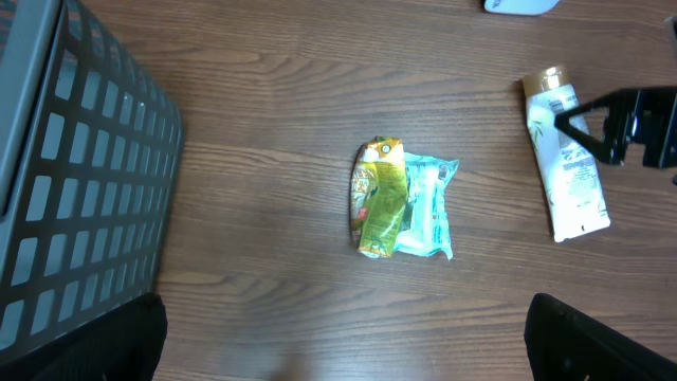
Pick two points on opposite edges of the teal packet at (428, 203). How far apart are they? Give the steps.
Real size ≈ 11.7 cm
Opposite edges: (423, 255), (433, 158)
Size in the image = √((433 - 423)² + (255 - 158)²) = 98 px
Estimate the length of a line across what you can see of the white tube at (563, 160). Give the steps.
Real size ≈ 20.7 cm
Opposite edges: (541, 72), (583, 234)
Size in the image = √((583 - 541)² + (234 - 72)²) = 167 px
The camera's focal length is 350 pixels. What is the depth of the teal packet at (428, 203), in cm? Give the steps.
Depth = focal length × real size / size in the image = 350 × 11.7 / 98 = 41.8 cm
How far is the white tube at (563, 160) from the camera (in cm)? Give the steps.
Depth = focal length × real size / size in the image = 350 × 20.7 / 167 = 43.4 cm
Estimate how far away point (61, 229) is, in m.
0.22
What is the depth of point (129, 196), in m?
0.30
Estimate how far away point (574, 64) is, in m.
0.45
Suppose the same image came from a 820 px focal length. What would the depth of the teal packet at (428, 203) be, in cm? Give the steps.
Depth = focal length × real size / size in the image = 820 × 11.7 / 98 = 97.9 cm
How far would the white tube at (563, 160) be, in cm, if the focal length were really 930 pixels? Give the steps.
Depth = focal length × real size / size in the image = 930 × 20.7 / 167 = 115.3 cm
